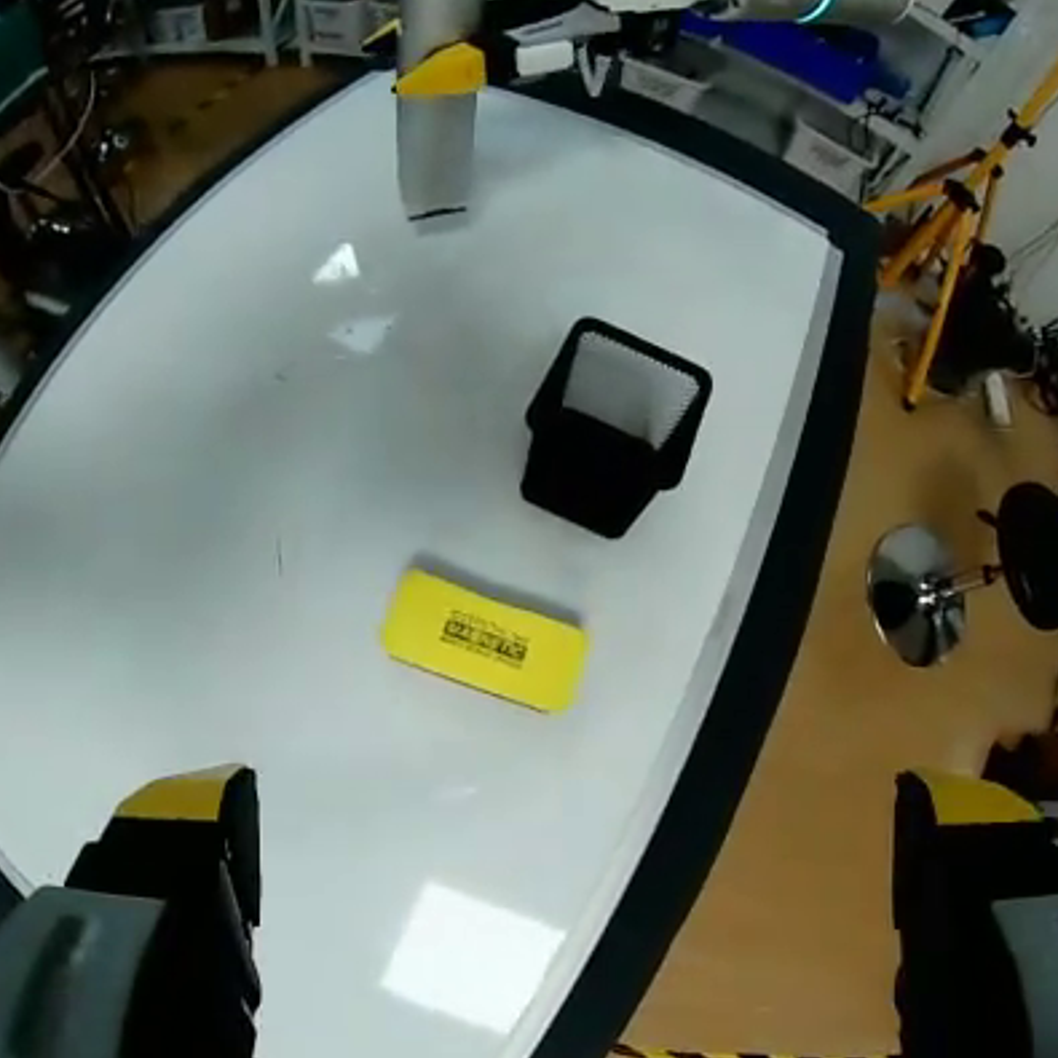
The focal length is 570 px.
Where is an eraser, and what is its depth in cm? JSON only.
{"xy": [480, 633], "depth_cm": 29.7}
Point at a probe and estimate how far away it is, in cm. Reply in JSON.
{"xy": [435, 156], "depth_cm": 29.5}
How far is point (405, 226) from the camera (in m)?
0.407
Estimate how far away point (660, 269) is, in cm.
43.6
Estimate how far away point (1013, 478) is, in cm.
155.3
